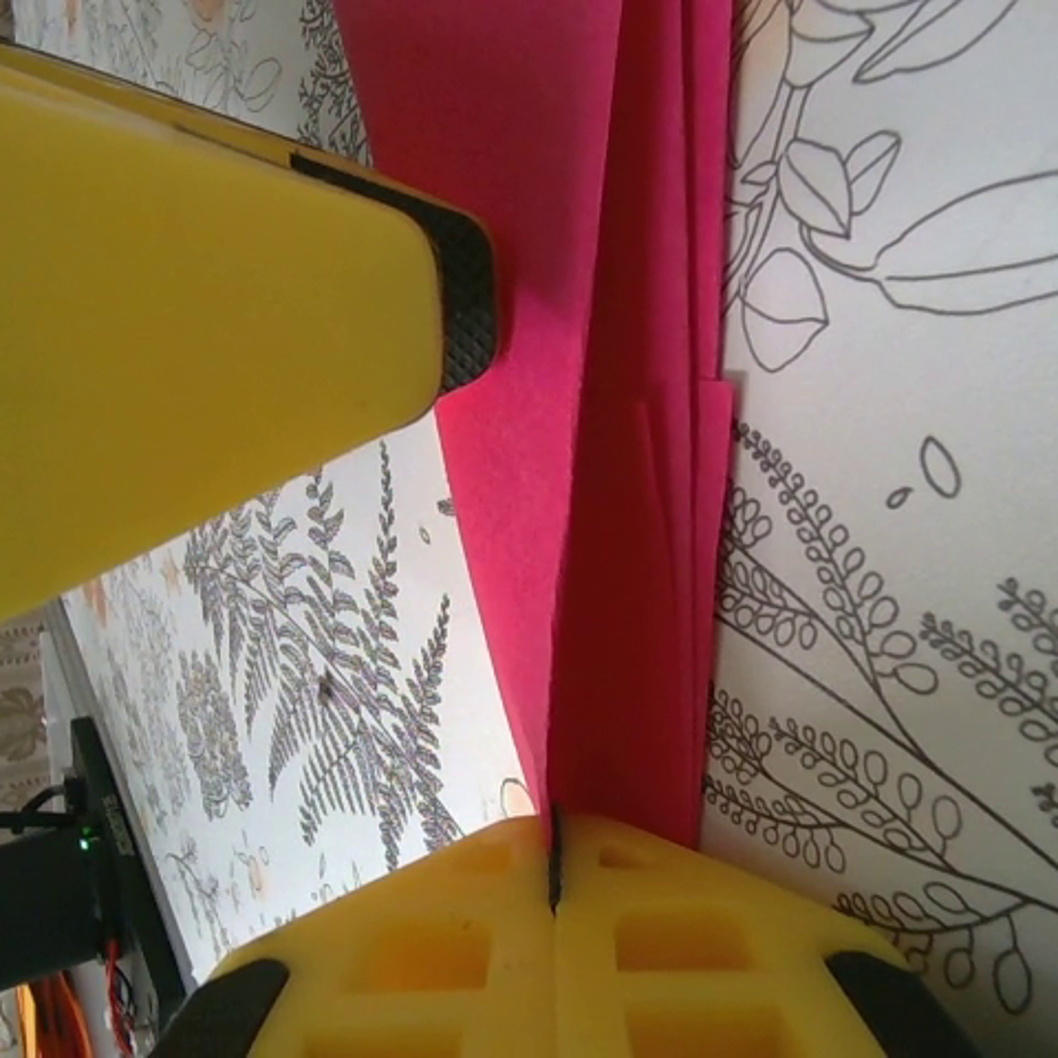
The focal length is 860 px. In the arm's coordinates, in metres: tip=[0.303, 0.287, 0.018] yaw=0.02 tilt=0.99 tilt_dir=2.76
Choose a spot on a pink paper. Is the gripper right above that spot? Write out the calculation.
Pink paper: at (486, 93)
Where the gripper would land: (613, 835)
Gap right in the picture ≈ -0.008 m
Gap up in the picture ≈ 0.082 m
Picture right, in the arm's axes = (cos(yaw), sin(yaw)) = (cos(0.02), sin(0.02)) = (1.000, 0.020)
Picture up, in the arm's axes = (-sin(yaw), cos(yaw)) = (-0.020, 1.000)
Move = gap right * picture right + gap up * picture up = -0.008 * (1.000, 0.020) + 0.082 * (-0.020, 1.000) = (-0.010, 0.082) m
New position = tip + move = (0.303, 0.287) + (-0.010, 0.082) = (0.293, 0.369) m
Length of the move = sqrt((-0.010)^2 + 0.082^2) = 0.083 m
Lined up (within 0.02 m)? 0.083 >= 0.02, so no
